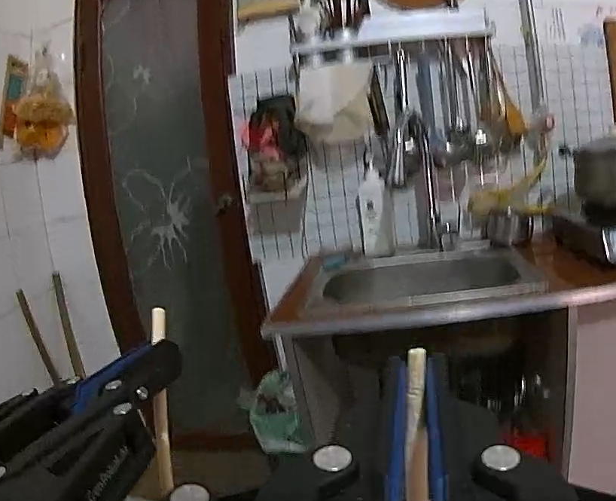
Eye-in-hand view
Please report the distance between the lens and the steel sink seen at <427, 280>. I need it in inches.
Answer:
roughly 40.5 inches
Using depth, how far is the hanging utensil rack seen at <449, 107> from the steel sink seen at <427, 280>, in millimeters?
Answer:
roughly 543 millimeters
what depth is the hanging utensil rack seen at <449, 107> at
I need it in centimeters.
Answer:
roughly 124.3 centimeters
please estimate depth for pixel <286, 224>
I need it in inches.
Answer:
roughly 57.5 inches
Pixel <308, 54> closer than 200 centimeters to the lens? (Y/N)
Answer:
Y
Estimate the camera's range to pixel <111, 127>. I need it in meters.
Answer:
roughly 1.524 meters
